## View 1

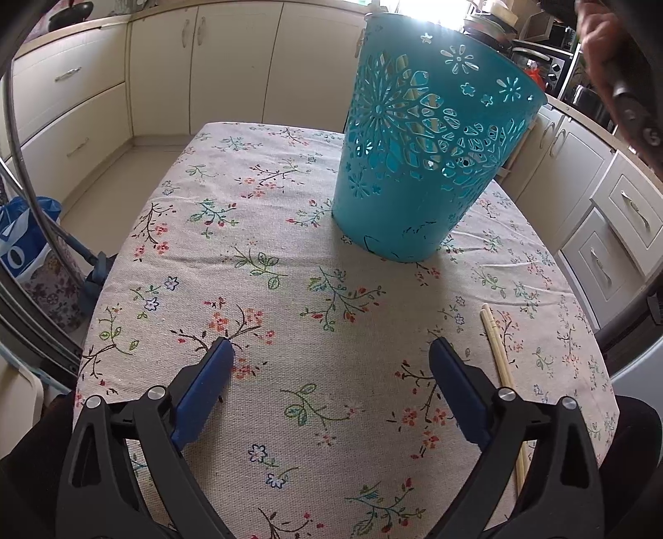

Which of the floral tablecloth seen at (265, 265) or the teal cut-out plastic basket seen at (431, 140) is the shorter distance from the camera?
the teal cut-out plastic basket

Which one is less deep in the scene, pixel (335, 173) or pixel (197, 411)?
pixel (197, 411)

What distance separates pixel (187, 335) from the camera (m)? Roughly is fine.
approx. 0.12 meters

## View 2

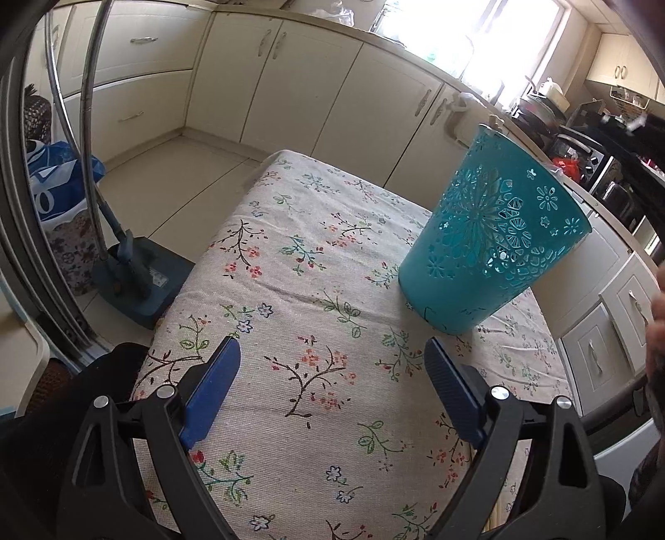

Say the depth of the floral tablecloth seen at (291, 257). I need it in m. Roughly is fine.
approx. 0.20 meters

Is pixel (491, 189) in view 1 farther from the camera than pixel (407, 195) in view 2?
no

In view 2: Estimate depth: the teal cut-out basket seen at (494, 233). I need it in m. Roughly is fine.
approx. 0.15 meters

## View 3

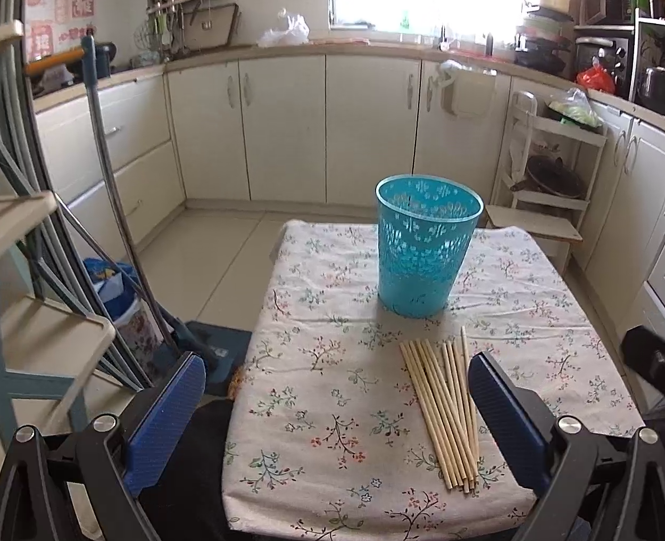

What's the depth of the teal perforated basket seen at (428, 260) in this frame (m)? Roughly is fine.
approx. 0.37 meters

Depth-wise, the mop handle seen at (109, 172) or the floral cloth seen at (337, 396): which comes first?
the floral cloth

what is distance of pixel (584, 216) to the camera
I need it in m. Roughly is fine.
approx. 1.05 meters

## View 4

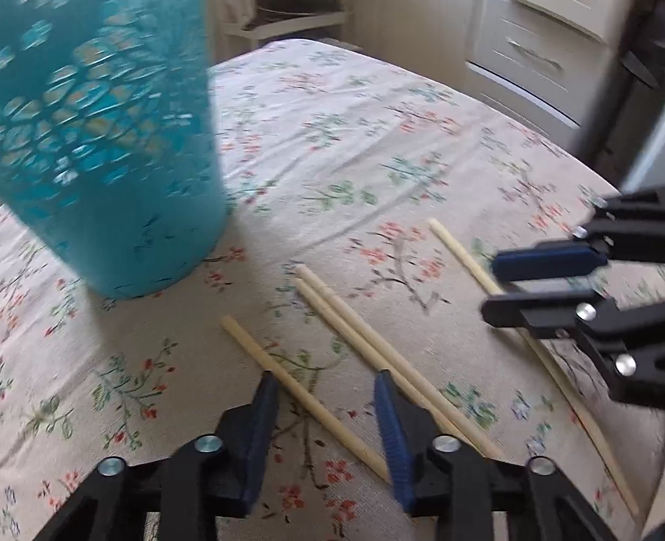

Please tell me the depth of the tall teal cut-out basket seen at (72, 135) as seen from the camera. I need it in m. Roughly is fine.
approx. 0.07 meters

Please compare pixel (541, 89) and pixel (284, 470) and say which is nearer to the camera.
pixel (284, 470)

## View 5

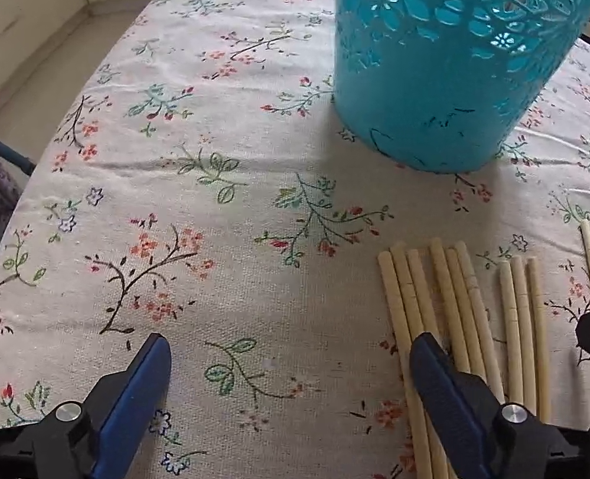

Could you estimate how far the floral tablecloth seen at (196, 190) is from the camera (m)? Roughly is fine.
approx. 0.16 meters

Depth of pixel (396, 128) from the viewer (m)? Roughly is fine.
approx. 0.15 meters

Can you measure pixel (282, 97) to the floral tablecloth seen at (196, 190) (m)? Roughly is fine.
approx. 0.08 meters

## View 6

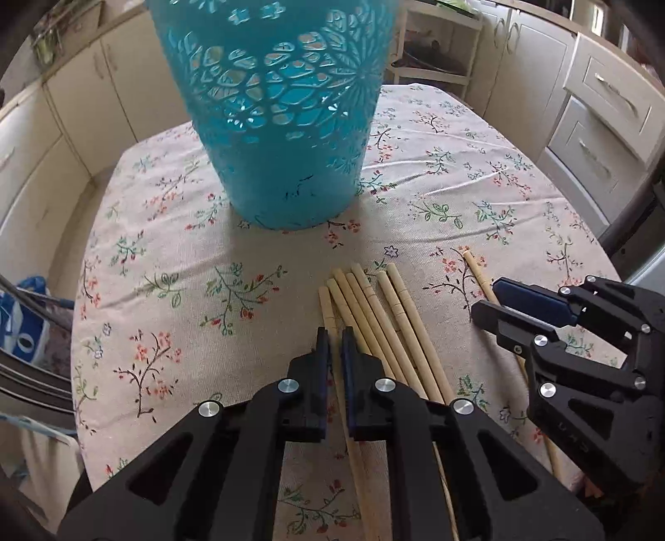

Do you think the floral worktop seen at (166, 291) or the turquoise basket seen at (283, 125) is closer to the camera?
the turquoise basket

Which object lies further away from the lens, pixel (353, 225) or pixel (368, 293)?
pixel (353, 225)

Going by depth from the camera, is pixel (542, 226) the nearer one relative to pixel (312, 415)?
no

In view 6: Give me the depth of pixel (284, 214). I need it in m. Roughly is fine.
approx. 0.15 meters

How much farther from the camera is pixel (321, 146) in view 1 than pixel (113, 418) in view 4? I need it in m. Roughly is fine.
0.18 meters

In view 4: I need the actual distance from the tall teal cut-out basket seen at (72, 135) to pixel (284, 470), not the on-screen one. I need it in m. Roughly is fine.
approx. 0.14 meters

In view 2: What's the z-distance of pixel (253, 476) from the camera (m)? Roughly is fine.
approx. 0.09 meters

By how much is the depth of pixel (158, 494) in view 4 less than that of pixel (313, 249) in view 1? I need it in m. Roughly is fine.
0.12 meters

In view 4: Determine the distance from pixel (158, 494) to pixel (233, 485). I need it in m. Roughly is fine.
approx. 0.02 meters

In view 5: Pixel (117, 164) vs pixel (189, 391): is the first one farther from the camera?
yes

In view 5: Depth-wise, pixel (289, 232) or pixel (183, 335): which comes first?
pixel (183, 335)

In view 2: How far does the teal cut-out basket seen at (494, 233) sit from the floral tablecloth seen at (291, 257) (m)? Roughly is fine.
approx. 0.15 meters

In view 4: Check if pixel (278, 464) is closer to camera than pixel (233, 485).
no

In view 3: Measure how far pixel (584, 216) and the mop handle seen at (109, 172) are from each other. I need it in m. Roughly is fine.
approx. 1.54 meters

